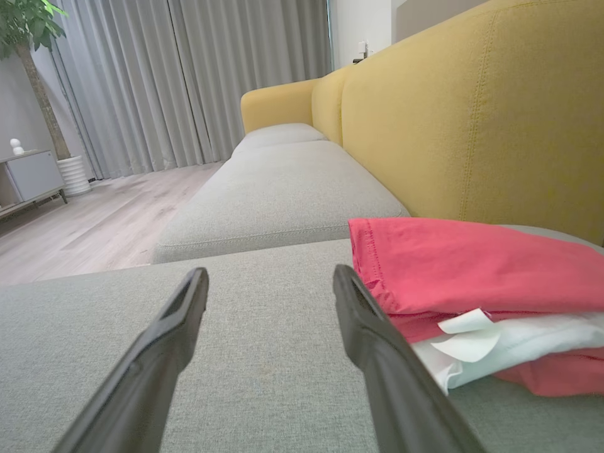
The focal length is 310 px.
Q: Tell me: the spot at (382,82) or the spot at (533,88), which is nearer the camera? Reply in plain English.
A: The spot at (533,88) is the nearer one.
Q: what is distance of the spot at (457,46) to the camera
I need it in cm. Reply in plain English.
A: Depth: 55.6 cm.
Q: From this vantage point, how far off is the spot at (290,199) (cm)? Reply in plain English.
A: It's about 68.2 cm away.
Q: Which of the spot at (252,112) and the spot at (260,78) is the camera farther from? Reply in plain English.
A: The spot at (260,78) is more distant.
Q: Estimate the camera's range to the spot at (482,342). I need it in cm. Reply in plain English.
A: 18.2 cm or so.
